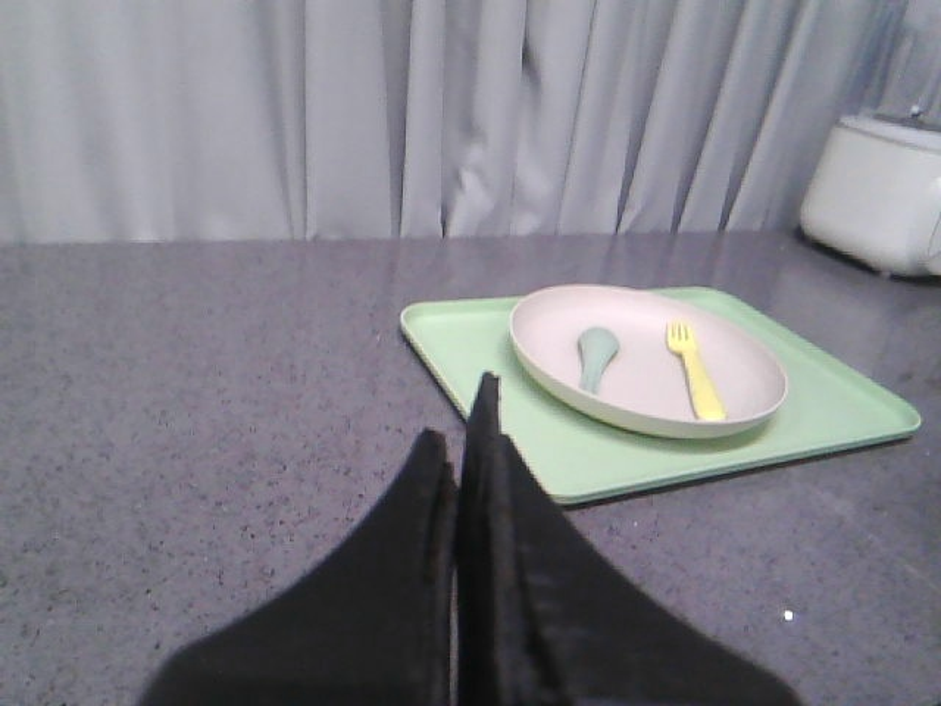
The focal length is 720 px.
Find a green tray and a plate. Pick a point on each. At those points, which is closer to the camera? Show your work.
Green tray: pixel (582, 459), depth ≈ 48.5 cm
Plate: pixel (641, 396), depth ≈ 56.7 cm
Compare the depths: 48.5 < 56.7
Answer: green tray
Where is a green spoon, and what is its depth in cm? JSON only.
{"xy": [599, 346], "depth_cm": 60.7}
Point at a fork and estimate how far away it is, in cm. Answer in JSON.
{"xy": [681, 339], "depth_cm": 65.8}
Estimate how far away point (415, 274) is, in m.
0.75
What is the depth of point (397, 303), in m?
0.67
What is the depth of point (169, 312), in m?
0.60
